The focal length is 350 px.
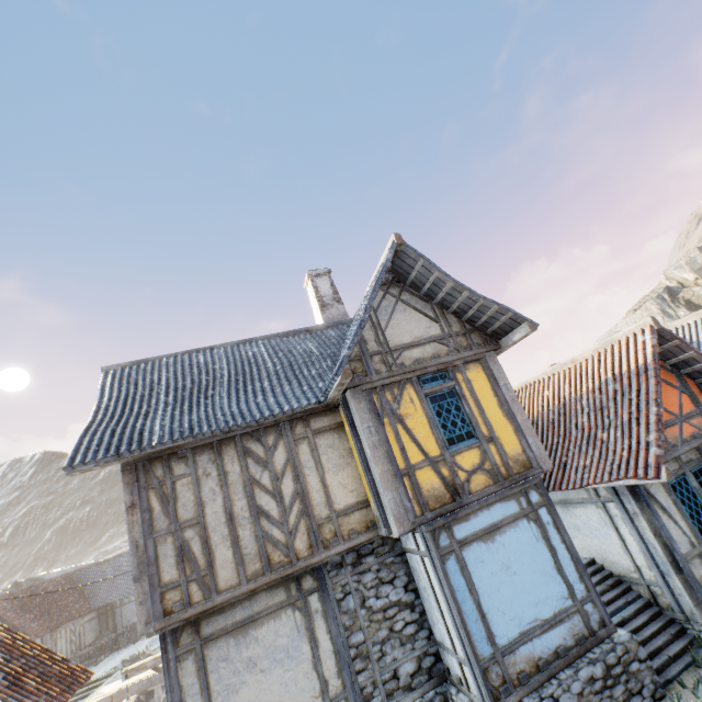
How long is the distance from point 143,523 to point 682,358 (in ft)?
41.6

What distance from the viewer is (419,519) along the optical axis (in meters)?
6.82

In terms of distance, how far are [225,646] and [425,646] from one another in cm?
398

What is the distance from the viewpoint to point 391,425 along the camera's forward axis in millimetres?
7551

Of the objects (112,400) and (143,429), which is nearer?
(143,429)

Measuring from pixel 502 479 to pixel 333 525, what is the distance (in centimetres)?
374

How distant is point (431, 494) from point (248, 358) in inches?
233

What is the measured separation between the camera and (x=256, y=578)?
21.7ft

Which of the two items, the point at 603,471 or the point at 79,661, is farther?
the point at 79,661

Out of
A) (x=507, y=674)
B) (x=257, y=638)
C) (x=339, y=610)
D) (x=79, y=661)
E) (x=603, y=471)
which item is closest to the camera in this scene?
(x=507, y=674)

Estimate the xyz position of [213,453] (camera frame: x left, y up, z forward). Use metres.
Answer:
(2.88, -2.14, 7.34)

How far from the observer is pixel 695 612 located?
7.11 m

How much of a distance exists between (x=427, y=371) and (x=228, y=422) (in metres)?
4.54

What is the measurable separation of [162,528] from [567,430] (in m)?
10.1

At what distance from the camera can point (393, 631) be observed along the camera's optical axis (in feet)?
23.8

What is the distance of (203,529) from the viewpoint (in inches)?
264

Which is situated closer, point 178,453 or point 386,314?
point 178,453

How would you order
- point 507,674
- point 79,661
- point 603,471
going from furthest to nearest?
point 79,661
point 603,471
point 507,674

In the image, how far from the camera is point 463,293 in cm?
841

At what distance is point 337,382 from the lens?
6.81 meters

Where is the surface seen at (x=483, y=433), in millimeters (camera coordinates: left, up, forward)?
(-2999, -1879, 7965)

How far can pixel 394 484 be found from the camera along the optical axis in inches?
277

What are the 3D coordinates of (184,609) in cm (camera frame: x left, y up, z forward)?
(293, -456, 620)
